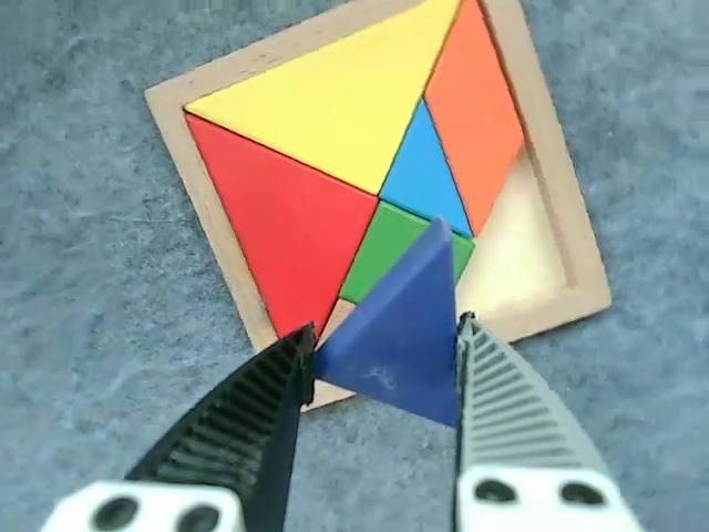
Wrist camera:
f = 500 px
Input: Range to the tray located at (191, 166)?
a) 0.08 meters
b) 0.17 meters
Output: b
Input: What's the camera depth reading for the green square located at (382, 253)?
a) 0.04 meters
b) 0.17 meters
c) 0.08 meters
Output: b
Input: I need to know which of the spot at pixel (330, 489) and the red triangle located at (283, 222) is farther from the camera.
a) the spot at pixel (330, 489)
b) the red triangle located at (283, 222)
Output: a
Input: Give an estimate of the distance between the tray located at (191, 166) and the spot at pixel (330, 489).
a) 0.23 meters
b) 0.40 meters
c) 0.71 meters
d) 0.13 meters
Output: d
